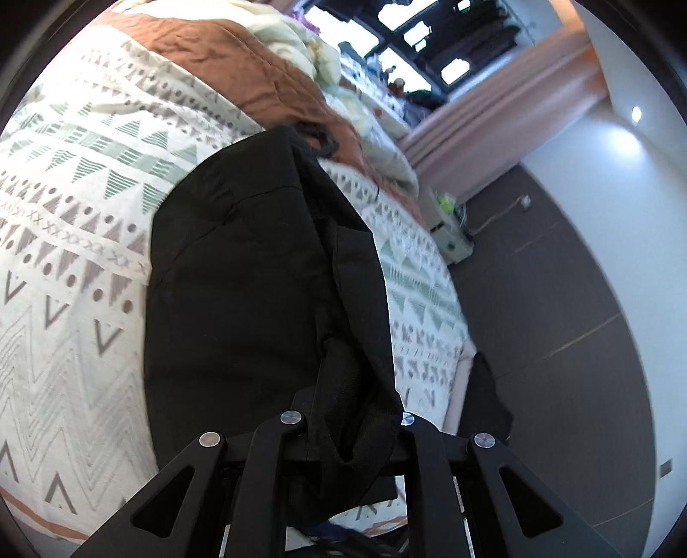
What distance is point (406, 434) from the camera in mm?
75

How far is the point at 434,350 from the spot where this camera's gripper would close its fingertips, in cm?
57.4

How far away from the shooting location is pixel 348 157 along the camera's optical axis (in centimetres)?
73.2

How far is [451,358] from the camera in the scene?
0.69 metres

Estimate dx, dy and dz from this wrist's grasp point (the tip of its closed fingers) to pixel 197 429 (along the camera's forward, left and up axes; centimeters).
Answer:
(3.5, 11.6, -6.8)

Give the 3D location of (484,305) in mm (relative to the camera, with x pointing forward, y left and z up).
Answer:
(1566, -918, -50)

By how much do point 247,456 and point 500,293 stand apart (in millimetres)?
1776

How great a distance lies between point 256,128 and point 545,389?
1745mm

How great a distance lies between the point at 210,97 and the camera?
45.2 centimetres

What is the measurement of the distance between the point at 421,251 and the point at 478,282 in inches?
39.21

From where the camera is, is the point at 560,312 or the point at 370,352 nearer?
the point at 370,352

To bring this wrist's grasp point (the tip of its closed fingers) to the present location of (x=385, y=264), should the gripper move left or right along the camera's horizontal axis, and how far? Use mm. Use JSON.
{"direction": "right", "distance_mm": 107}

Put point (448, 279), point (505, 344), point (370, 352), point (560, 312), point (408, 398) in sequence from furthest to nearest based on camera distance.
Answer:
1. point (505, 344)
2. point (560, 312)
3. point (448, 279)
4. point (408, 398)
5. point (370, 352)

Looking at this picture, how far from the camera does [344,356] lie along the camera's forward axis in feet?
0.36

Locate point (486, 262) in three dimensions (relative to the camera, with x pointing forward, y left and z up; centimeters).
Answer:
(163.8, -98.2, 24.5)

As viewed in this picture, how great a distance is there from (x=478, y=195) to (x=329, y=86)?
155.4cm

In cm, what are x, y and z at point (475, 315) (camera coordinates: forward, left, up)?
(160.1, -86.0, -11.3)

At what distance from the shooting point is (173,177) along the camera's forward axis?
15.03 inches

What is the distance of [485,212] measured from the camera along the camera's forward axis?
172.2 cm

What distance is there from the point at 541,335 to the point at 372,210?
1.25m

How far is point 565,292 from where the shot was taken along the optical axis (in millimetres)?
1163

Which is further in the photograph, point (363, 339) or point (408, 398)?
point (408, 398)

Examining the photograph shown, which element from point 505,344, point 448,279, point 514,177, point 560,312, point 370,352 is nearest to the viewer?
point 370,352

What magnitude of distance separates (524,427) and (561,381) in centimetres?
32.7

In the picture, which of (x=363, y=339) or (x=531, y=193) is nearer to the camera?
(x=363, y=339)

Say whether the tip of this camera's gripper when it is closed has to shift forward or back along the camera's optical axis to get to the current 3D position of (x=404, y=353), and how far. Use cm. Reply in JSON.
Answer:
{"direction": "forward", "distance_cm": 42.7}

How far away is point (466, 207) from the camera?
6.129 feet
